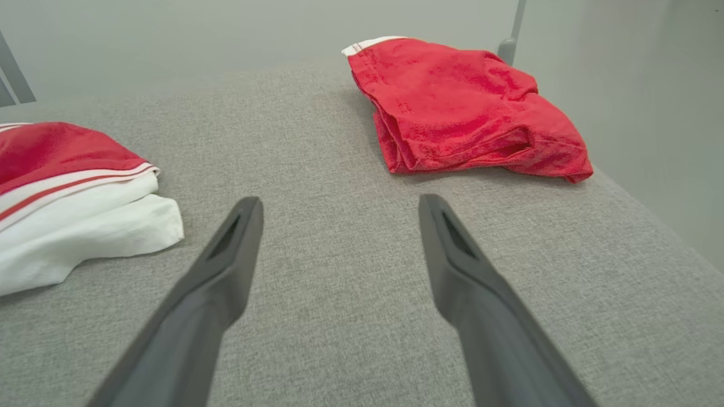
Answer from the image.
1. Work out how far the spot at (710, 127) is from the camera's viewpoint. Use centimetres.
151.8 cm
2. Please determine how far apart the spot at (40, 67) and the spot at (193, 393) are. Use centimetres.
79.8 cm
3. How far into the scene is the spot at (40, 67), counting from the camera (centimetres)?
60.4 cm
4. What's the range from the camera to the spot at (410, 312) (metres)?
0.205 m
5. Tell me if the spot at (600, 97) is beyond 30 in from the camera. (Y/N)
Y
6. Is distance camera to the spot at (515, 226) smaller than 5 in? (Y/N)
N
